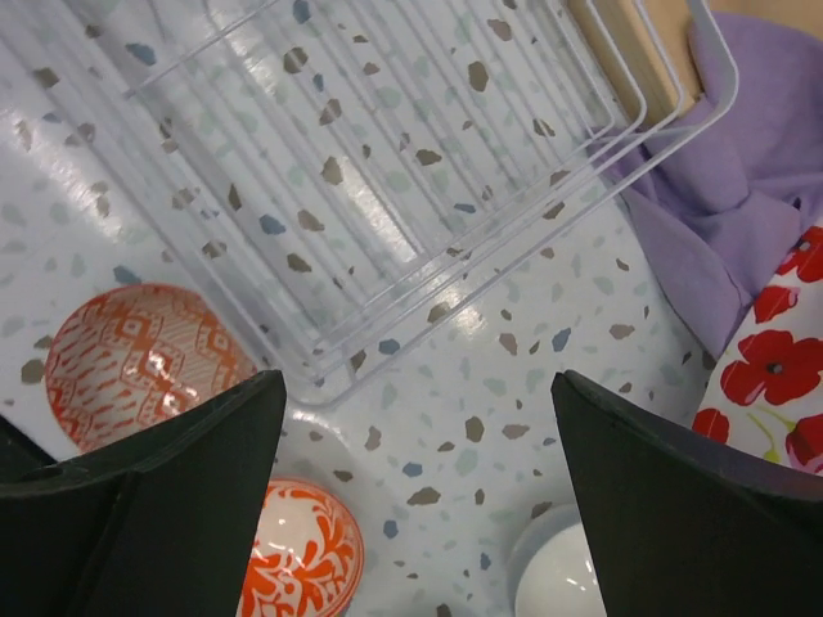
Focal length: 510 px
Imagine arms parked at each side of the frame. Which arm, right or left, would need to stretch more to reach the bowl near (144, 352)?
Right.
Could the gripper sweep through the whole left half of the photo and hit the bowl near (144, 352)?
Yes.
